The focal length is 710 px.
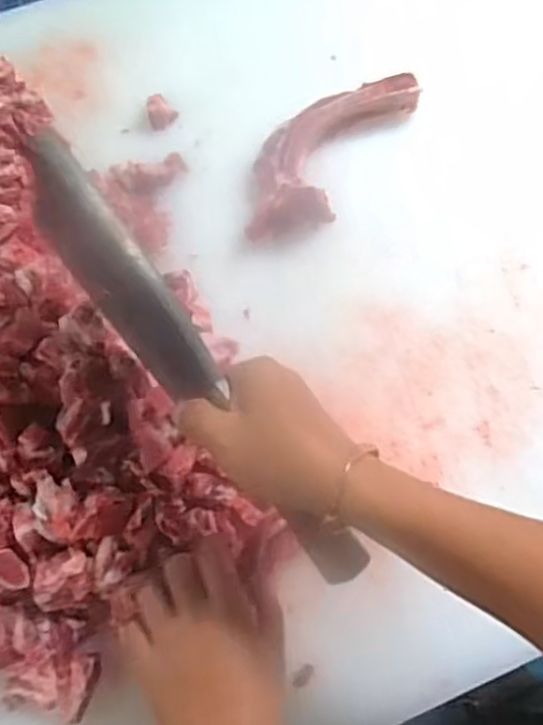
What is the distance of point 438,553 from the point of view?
401 mm

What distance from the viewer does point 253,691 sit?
463mm

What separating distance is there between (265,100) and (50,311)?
1.041ft

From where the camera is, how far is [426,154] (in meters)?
0.67

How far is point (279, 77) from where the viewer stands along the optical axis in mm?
727

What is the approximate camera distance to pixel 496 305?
62.0 centimetres

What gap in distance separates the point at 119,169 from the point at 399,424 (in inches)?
13.97

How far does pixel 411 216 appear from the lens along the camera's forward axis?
65.4 centimetres

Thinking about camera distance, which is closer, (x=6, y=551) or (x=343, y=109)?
(x=6, y=551)

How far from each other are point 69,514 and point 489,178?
476 millimetres

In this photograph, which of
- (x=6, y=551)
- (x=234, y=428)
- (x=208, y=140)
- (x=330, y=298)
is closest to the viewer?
(x=234, y=428)

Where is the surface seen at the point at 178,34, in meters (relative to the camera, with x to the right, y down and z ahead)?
(-0.101, -0.354, 0.744)

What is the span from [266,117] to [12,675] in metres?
0.54

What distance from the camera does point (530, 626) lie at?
0.39 m

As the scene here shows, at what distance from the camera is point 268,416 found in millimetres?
441

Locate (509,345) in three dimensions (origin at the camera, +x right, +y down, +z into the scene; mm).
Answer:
(210, -15, 612)

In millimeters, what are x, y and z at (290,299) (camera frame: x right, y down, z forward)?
(18, -58, 642)

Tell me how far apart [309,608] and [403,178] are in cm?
39.4

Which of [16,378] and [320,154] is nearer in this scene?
[16,378]

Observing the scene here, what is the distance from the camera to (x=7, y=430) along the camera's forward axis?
0.56 m

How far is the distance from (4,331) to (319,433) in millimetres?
281

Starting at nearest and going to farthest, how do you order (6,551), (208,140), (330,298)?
(6,551) < (330,298) < (208,140)
